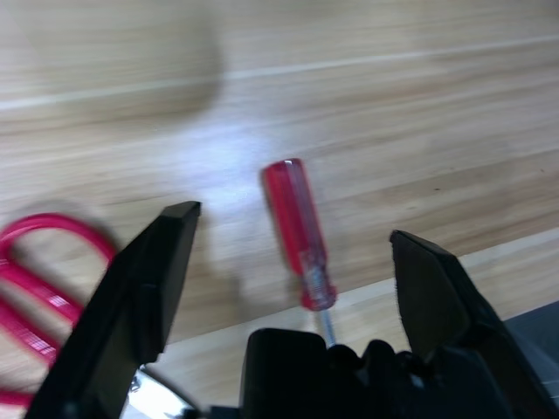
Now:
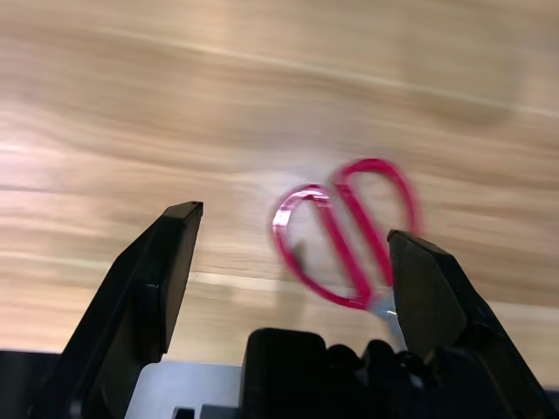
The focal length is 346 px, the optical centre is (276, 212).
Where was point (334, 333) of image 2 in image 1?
out of view
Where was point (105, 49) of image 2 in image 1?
out of view
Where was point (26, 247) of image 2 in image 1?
out of view
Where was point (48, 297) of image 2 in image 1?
out of view
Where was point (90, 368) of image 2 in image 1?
on the gripper
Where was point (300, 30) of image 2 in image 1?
out of view
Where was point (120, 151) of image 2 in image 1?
out of view
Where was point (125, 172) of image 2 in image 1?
out of view
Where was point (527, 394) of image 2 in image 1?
on the gripper
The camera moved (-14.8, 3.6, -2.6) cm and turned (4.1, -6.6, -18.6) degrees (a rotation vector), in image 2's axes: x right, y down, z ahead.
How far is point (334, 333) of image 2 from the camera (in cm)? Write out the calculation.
In image 1: out of view, so can't triangulate
Estimated depth ≈ 20.5 cm
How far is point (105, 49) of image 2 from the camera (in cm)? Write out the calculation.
In image 1: out of view, so can't triangulate
Estimated depth ≈ 20.6 cm
